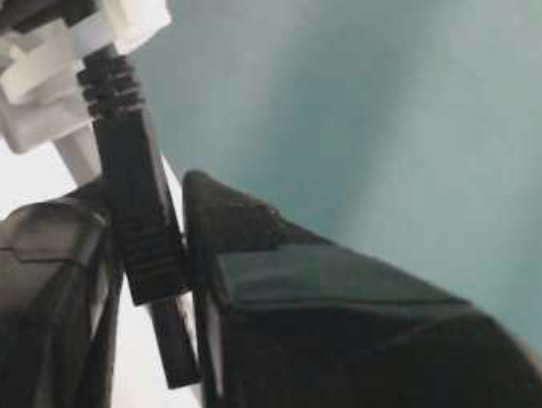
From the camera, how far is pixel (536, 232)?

27.2 cm

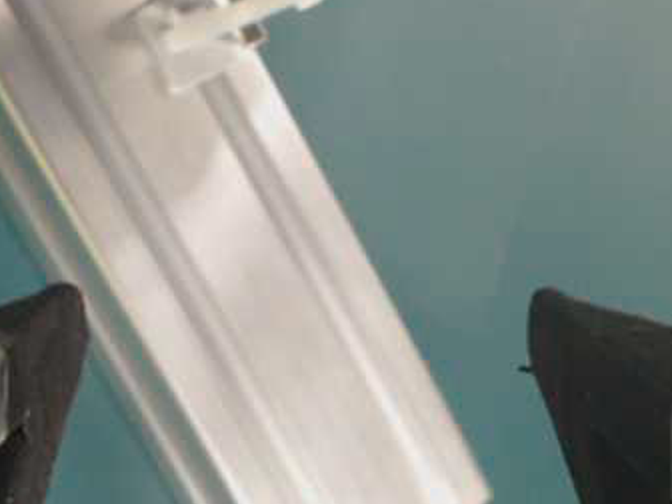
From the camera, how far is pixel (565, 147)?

37.9 cm

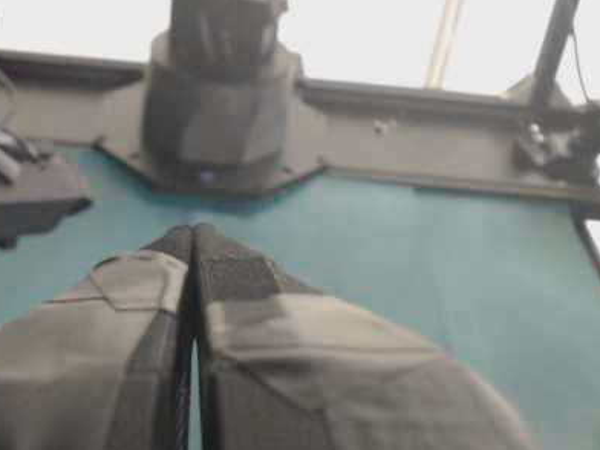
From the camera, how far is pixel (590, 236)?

82.9 cm

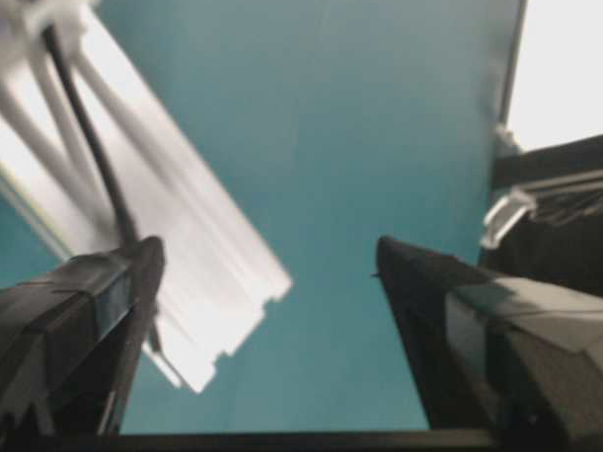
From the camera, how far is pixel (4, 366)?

7.8 cm

